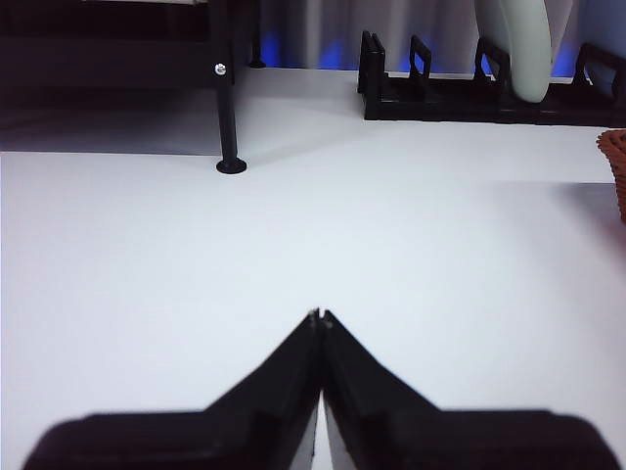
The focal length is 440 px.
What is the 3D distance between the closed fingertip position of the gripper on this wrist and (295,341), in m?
0.026

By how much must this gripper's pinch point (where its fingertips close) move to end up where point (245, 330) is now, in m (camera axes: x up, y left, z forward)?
(-0.028, 0.044, 0.126)

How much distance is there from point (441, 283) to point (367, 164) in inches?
7.13

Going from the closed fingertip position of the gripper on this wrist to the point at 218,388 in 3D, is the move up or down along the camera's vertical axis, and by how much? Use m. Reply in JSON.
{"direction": "down", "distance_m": 0.051}

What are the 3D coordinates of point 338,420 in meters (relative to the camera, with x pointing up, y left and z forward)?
(-0.038, -0.004, 0.092)

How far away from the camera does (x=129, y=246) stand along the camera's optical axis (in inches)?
12.51

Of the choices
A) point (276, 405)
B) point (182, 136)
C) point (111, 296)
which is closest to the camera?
point (276, 405)

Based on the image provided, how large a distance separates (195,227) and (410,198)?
18.4 centimetres

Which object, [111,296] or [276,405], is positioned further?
[111,296]

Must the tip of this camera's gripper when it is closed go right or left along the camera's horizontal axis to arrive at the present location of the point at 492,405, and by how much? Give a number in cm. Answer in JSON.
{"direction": "right", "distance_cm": 8.7}

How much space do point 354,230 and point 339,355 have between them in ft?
0.821

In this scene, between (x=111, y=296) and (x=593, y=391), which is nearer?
(x=593, y=391)

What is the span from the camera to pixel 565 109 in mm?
544

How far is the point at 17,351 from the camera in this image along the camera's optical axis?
24.0cm

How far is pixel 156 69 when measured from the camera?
349mm

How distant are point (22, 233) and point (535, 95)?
0.538 meters

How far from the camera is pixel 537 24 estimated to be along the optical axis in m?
0.469

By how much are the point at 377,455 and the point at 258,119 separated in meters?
0.500

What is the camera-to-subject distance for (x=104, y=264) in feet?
0.986

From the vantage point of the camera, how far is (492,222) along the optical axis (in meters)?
0.363

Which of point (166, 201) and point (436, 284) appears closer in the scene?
point (436, 284)

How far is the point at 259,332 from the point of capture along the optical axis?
0.847 feet

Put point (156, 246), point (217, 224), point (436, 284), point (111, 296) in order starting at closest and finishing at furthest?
1. point (111, 296)
2. point (436, 284)
3. point (156, 246)
4. point (217, 224)

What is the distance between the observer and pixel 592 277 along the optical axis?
0.310 meters

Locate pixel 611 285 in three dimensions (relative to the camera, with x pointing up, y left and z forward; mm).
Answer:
(-34, -199, 304)

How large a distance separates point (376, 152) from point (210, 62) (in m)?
0.192

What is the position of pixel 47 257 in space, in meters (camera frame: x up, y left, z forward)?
(-0.015, 0.186, 0.305)
